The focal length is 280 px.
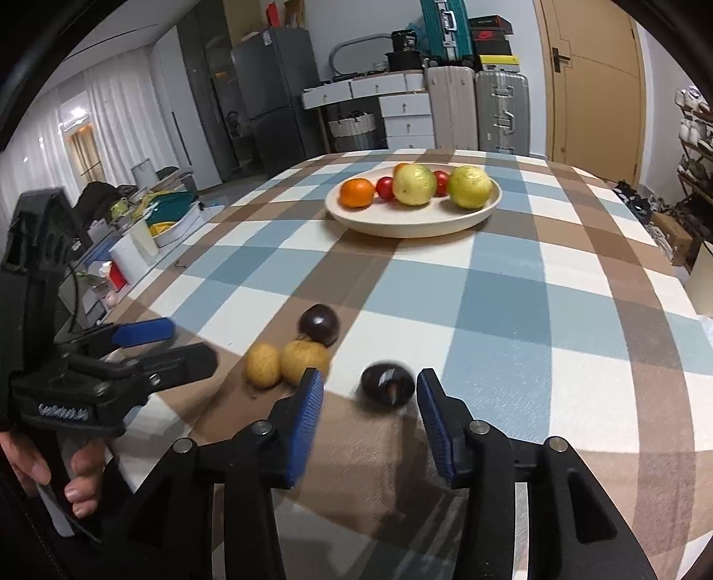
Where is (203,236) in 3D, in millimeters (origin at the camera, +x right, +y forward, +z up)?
(-268, 372, 117)

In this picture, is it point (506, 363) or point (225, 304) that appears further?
point (225, 304)

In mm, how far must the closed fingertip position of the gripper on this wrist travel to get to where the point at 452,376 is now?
48

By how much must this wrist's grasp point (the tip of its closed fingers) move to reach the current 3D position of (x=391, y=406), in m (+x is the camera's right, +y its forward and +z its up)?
(0.010, 0.008, -0.015)

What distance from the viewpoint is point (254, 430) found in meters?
0.074

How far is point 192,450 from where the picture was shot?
2.43 inches

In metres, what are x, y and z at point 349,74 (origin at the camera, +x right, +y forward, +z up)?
(-0.150, 1.465, 1.734)

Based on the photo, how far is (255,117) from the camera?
1.806m

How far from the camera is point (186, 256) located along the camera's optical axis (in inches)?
13.07

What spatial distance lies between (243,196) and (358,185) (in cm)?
237.0

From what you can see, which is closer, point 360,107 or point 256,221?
point 256,221

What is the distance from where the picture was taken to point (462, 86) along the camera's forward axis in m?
1.210

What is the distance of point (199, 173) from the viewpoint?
2.614 metres

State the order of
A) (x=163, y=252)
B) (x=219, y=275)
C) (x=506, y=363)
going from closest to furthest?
(x=506, y=363) < (x=219, y=275) < (x=163, y=252)

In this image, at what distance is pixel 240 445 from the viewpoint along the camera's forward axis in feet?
0.220

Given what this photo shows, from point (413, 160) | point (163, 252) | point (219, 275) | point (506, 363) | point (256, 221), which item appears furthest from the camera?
point (163, 252)

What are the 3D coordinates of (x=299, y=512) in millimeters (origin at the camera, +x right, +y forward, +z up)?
(-33, 101, -97)

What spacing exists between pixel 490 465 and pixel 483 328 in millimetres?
116

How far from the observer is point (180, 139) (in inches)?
89.01

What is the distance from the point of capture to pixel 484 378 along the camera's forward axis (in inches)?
5.47

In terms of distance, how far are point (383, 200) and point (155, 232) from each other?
748 millimetres

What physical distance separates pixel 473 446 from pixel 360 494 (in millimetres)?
67

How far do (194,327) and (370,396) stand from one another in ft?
0.591

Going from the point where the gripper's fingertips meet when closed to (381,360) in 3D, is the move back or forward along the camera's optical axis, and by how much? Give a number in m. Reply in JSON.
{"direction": "forward", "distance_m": 0.031}

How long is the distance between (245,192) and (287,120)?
2.675 ft

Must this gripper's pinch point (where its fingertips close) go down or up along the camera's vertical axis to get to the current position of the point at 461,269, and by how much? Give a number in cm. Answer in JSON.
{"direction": "up", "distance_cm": 6.8}

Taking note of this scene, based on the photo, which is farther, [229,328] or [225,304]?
[225,304]
